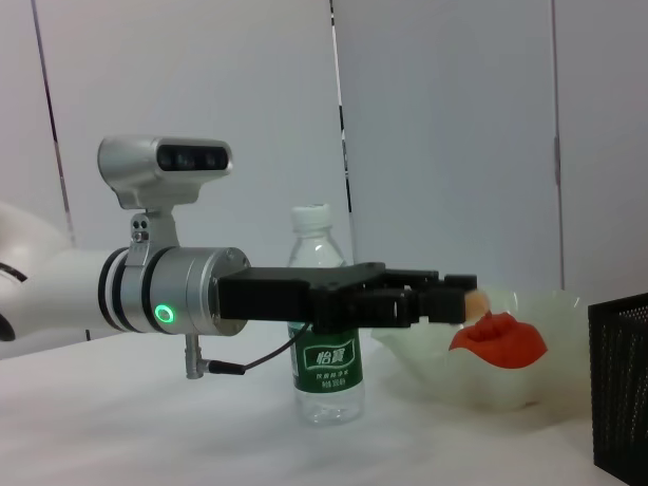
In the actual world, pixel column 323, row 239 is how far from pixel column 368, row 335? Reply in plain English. Around 0.261 m.
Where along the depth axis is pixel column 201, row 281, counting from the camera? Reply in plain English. Approximately 0.389 m.
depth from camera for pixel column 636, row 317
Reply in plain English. It's about 0.421 m away.
